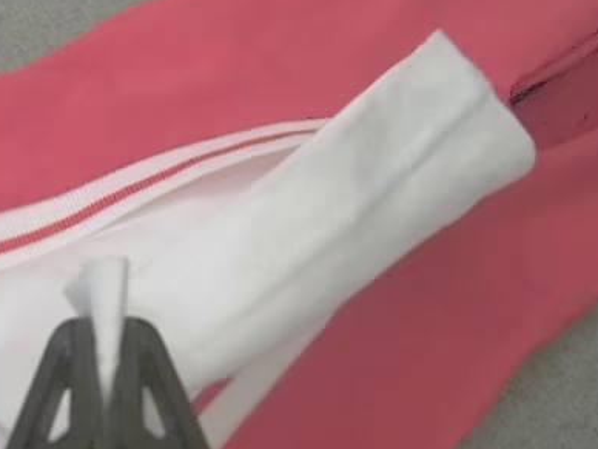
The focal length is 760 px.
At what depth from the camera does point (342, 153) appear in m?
0.141

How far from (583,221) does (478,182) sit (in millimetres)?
96

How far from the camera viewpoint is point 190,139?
0.665 ft

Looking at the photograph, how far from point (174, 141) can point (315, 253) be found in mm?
83

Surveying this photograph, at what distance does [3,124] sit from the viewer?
192mm

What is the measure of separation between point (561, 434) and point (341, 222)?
4.60 inches

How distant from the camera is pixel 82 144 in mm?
195

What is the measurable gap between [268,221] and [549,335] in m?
0.118

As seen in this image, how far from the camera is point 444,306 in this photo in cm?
21.4

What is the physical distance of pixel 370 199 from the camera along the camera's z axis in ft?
0.460

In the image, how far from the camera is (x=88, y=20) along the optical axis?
24.4 centimetres

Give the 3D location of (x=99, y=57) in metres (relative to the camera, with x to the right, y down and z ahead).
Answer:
(-0.058, -0.049, 0.218)

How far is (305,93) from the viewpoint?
0.222 meters

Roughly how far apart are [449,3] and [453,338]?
0.108 metres

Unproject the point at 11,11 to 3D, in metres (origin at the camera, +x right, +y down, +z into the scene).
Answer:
(-0.093, -0.071, 0.239)

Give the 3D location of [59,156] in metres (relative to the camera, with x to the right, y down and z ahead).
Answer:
(-0.062, -0.018, 0.190)

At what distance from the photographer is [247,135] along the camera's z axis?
207 mm
